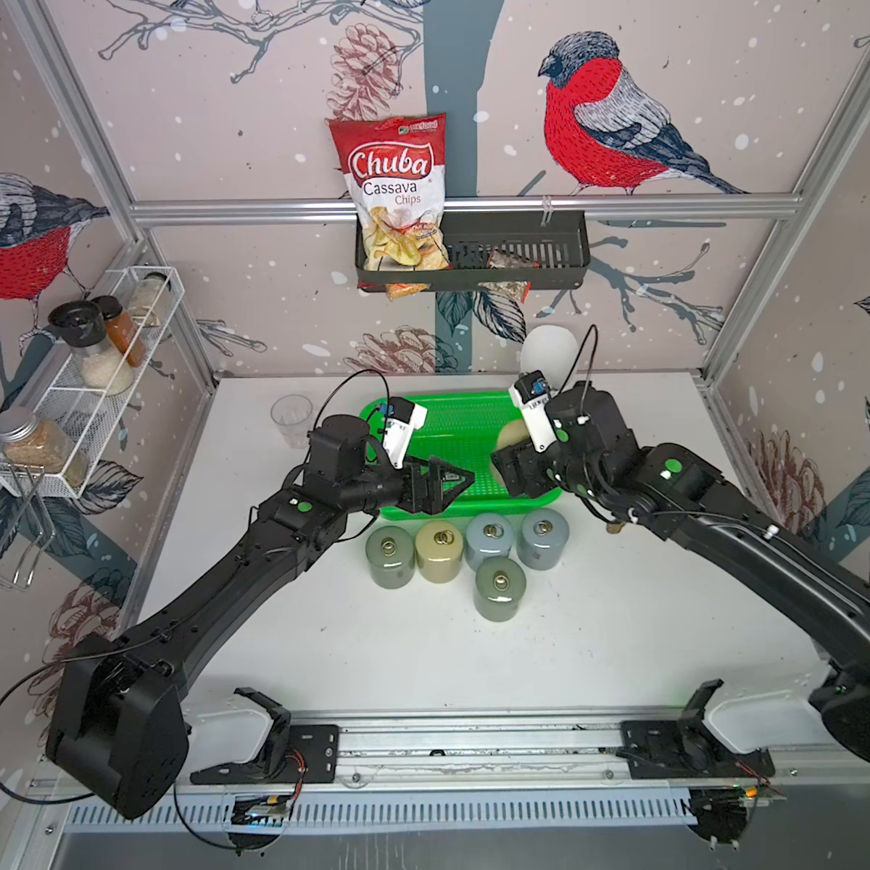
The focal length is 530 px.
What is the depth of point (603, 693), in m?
0.81
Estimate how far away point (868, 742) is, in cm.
43.2
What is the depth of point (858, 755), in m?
0.45
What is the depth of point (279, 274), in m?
1.09
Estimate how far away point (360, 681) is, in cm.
84.7
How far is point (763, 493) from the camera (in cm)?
108.0
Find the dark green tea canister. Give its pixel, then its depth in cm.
(390, 549), 84.7 cm
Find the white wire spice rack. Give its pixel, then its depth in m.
(145, 300), 0.854 m
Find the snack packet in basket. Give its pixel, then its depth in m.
(497, 259), 0.925 m
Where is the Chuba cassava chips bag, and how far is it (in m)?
(404, 228), 0.880 m
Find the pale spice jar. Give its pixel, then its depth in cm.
(147, 303), 85.1 cm
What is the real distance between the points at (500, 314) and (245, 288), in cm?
55.1
